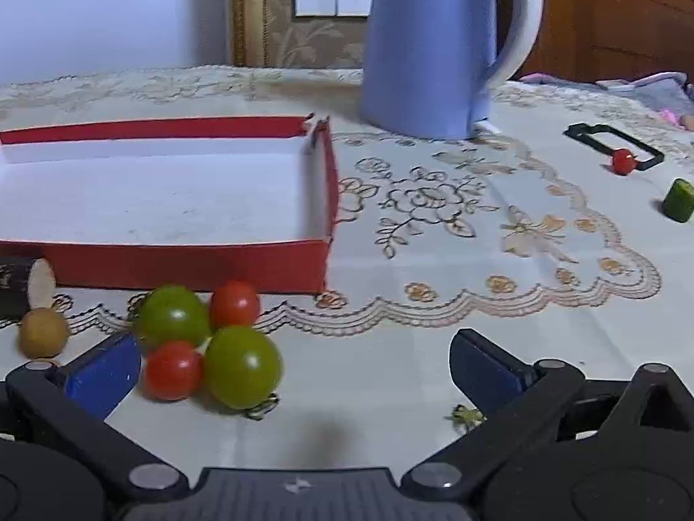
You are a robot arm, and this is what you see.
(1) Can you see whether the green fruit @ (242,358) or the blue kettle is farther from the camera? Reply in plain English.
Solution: Of the two, the green fruit @ (242,358) and the blue kettle, the farther is the blue kettle.
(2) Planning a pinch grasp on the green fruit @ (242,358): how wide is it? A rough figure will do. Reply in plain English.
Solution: The physical width of the green fruit @ (242,358) comes out to 33 mm.
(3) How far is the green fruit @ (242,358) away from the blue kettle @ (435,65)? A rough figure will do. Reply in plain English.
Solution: Measured point to point, the green fruit @ (242,358) and the blue kettle @ (435,65) are 361 mm apart.
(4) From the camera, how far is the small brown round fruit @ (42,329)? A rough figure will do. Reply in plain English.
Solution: The small brown round fruit @ (42,329) sits 210 mm from the camera.
